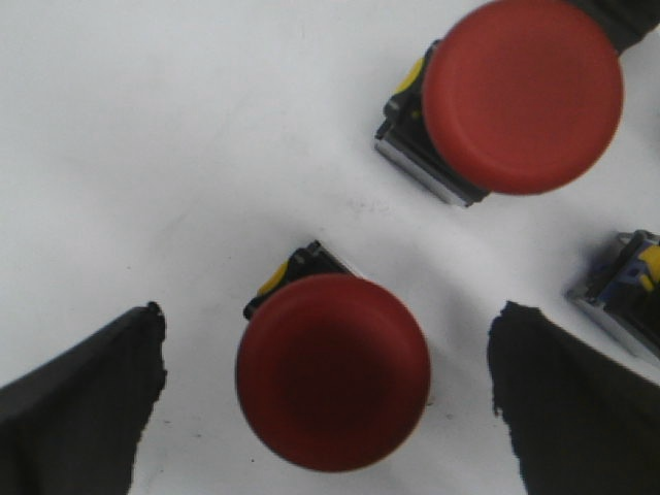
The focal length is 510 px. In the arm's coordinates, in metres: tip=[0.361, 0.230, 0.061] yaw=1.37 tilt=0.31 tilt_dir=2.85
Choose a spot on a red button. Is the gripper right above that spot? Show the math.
Red button: at (523, 88)
Spot straight below the gripper: (329, 371)
Error right in the image ≈ 0.035 m
Error up in the image ≈ 0.061 m
Image right, in the arm's axes = (cos(yaw), sin(yaw)) = (cos(1.37), sin(1.37)) = (0.199, 0.980)
Image up, in the arm's axes = (-sin(yaw), cos(yaw)) = (-0.980, 0.199)
Move = error right × image right + error up × image up = 0.035 × (0.199, 0.980) + 0.061 × (-0.980, 0.199) = (-0.053, 0.046) m
Goal = tip + move = (0.361, 0.230) + (-0.053, 0.046) = (0.308, 0.276) m
Length of the move = √((-0.053)² + 0.046²) = 0.070 m
Lined up (within 0.02 m)? 0.070 ≥ 0.02, so no
